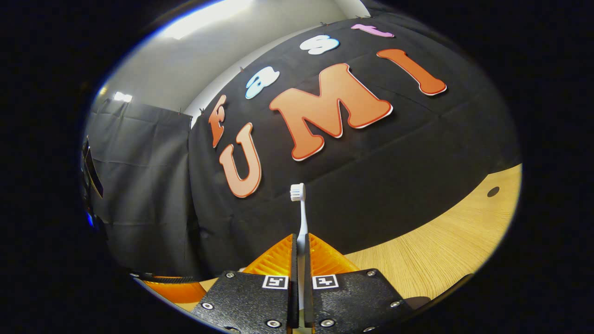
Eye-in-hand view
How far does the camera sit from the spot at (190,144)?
37.6 inches
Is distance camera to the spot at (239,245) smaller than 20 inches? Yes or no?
No
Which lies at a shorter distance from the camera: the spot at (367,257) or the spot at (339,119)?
The spot at (367,257)
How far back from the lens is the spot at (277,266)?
3.3 inches
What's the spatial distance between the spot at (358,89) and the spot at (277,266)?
19.9 inches
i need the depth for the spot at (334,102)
16.2 inches
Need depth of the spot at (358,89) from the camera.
14.5 inches
